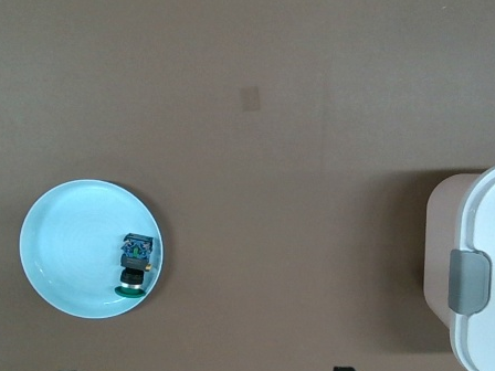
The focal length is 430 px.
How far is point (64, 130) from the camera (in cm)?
54.6
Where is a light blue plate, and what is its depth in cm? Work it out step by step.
Location: (75, 226)
Opposite edges: (20, 248), (162, 248)
Size in the image = 162 - 20 = 142 px
True size ≈ 18.6 cm
Distance from the camera = focal length * true size / size in the image = 430 * 18.6 / 142 = 56.3 cm
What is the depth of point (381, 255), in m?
0.576
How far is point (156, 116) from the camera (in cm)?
54.4
